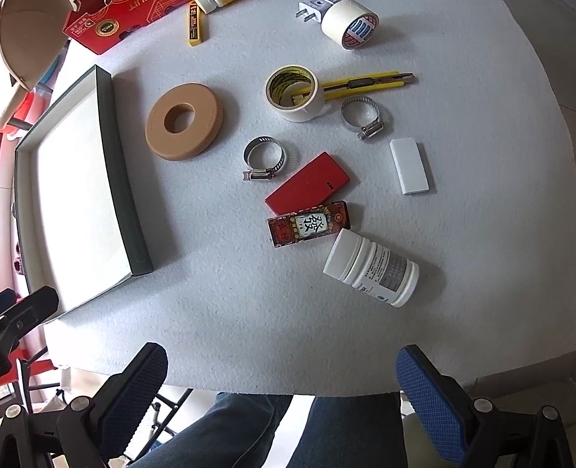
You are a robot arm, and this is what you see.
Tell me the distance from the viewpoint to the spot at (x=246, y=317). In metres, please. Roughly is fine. 0.23m
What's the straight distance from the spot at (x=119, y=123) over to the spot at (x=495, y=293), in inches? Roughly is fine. 17in
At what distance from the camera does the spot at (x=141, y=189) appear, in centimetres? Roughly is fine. 25cm
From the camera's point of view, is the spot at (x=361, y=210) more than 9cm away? yes
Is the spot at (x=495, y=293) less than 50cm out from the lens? yes
